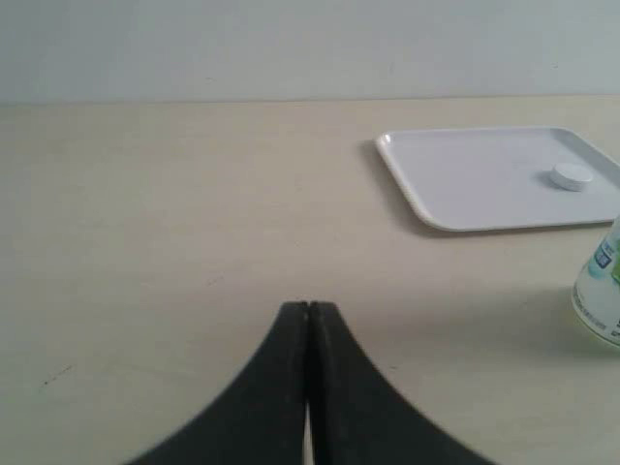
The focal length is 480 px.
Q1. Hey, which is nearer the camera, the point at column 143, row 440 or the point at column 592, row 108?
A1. point at column 143, row 440

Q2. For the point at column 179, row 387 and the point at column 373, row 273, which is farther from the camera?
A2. point at column 373, row 273

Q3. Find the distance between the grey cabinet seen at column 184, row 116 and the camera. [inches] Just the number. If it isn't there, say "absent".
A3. absent

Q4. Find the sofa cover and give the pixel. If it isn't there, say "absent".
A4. absent

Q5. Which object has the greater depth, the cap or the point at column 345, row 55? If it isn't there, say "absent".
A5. point at column 345, row 55

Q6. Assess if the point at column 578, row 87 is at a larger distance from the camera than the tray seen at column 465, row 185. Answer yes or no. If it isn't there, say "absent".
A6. yes

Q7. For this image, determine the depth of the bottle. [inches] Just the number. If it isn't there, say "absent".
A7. 12.9

